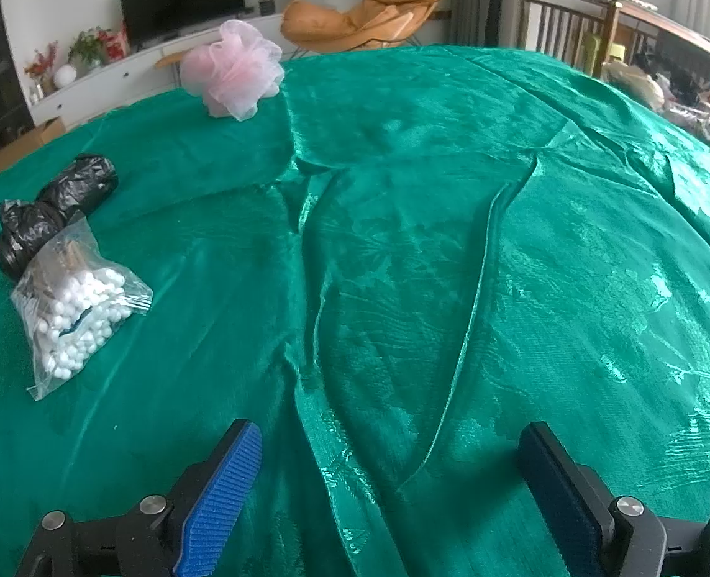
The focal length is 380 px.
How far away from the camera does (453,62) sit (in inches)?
16.44

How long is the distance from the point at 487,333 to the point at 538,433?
0.051m

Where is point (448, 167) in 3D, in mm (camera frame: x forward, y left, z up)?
(225, -56, 76)

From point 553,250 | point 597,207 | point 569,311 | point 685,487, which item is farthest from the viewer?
point 597,207

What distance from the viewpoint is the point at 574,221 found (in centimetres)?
18.5

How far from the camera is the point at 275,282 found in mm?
167

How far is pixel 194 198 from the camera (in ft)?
0.740

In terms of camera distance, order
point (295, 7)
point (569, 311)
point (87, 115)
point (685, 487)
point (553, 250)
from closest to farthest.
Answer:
point (685, 487), point (569, 311), point (553, 250), point (295, 7), point (87, 115)

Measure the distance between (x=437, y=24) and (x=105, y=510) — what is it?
2.857 m

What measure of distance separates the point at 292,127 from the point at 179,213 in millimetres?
120

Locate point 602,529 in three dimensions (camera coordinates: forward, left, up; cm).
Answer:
(5.4, -5.0, -4.8)

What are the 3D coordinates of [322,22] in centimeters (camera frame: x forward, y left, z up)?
(160.4, 19.0, 135.1)

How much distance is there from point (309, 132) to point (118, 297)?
0.190 metres

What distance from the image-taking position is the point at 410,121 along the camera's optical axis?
278mm

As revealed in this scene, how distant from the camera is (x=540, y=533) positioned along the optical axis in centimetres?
8.7

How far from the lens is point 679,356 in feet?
0.400

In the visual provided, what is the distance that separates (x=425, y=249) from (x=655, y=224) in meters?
0.154

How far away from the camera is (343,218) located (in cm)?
19.4

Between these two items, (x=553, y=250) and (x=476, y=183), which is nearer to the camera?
(x=553, y=250)

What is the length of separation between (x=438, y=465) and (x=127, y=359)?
0.133 metres

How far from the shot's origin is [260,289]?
16.5 centimetres

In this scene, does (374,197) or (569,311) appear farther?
(374,197)

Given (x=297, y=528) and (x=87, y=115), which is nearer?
(x=297, y=528)
